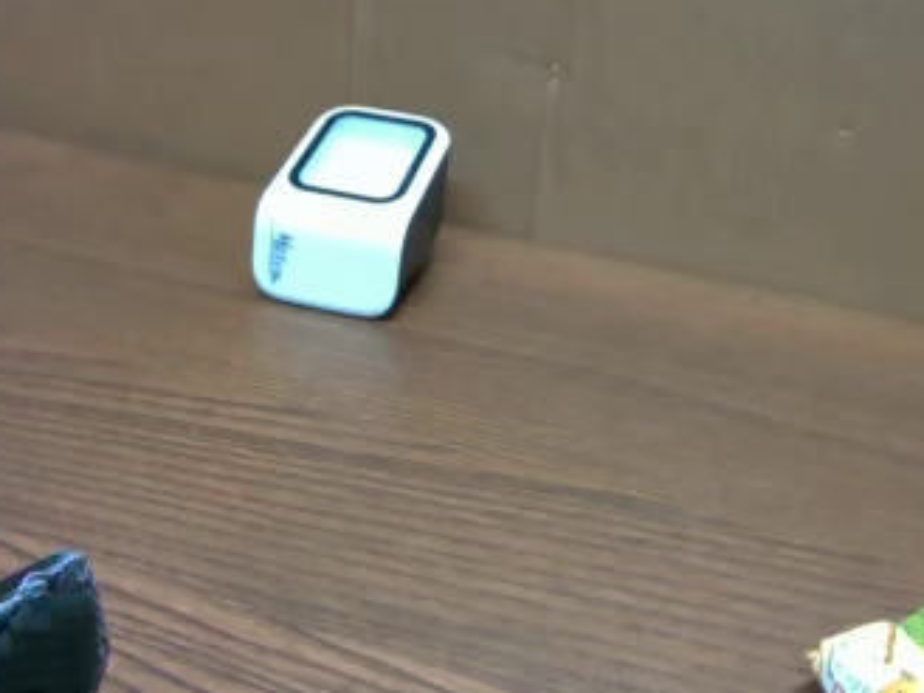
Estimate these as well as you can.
The gap between the jaw tips and the green packet is about 9.3 in.
